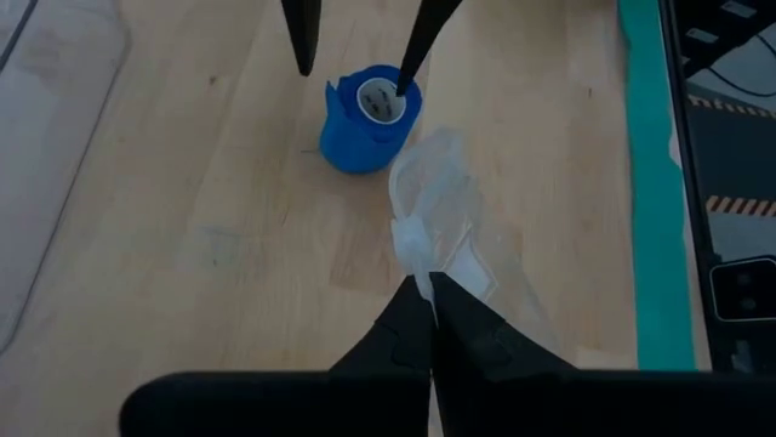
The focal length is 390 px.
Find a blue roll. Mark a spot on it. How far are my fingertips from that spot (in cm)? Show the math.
Where the fingertips would meet: pixel (426, 290), depth: about 11.0 cm
Blue roll: pixel (370, 120), depth: about 22.1 cm
Forward = object depth - fingertip depth = 22.1 - 11.0 = 11.1 cm
Right of the fingertips: about -2.1 cm
Down from the fingertips: about -7.6 cm
Total distance = sqrt(forward^2 + right^2 + down^2) = sqrt(11.1^2 + (-2.1)^2 + (-7.6)^2) = 13.6 cm
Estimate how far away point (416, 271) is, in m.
0.104
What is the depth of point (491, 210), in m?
0.290
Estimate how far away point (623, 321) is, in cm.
29.1
